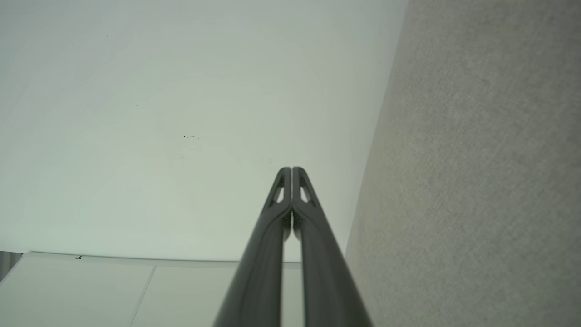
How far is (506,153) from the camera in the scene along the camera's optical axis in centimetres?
13.9

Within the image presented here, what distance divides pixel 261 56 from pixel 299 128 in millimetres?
184

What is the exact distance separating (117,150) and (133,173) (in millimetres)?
74

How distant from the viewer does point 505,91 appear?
13.9 centimetres

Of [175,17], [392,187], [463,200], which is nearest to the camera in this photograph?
[463,200]

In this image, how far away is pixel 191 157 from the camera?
1.925 feet

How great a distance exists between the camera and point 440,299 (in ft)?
0.661

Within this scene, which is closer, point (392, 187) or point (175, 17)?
point (392, 187)

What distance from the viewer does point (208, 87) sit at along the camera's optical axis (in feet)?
1.652

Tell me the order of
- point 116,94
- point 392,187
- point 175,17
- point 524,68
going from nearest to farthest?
point 524,68 → point 392,187 → point 175,17 → point 116,94

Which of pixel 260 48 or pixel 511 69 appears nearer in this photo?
pixel 511 69

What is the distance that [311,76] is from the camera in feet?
1.600

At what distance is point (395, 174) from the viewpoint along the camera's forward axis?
0.291 meters

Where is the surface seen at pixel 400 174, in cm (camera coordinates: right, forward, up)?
(13.9, 27.6, -1.7)

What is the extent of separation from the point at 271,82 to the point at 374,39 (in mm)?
238

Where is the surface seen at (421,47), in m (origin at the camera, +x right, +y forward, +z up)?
(0.141, 0.231, 0.120)

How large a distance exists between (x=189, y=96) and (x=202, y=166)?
0.188 m

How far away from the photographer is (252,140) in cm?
56.6

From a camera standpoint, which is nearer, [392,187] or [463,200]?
[463,200]

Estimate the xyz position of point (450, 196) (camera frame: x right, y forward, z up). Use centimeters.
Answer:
(14.0, 18.9, -3.1)

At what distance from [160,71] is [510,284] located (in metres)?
0.624

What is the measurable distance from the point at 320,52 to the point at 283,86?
0.107m

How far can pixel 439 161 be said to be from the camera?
0.667ft
